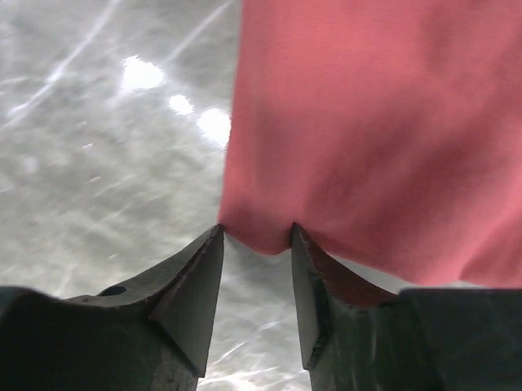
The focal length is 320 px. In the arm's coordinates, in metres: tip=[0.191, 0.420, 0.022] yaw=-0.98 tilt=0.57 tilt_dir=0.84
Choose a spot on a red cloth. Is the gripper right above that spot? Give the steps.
Red cloth: pixel (376, 138)
Going straight down, the gripper lands at: (257, 229)
Offset right in the image ≈ 0.051 m
Offset up in the image ≈ 0.044 m
Image right, in the arm's axes = (cos(yaw), sin(yaw)) = (cos(-0.98), sin(-0.98)) = (0.557, -0.830)
Image up, in the arm's axes = (-sin(yaw), cos(yaw)) = (0.830, 0.557)
Move = offset right · image right + offset up · image up = 0.051 · (0.557, -0.830) + 0.044 · (0.830, 0.557) = (0.065, -0.018) m
Goal = tip + move = (0.191, 0.420) + (0.065, -0.018) = (0.256, 0.402) m
Distance to move = √(0.065² + (-0.018)²) = 0.067 m
Lined up (within 0.02 m)? 0.067 ≥ 0.02, so no
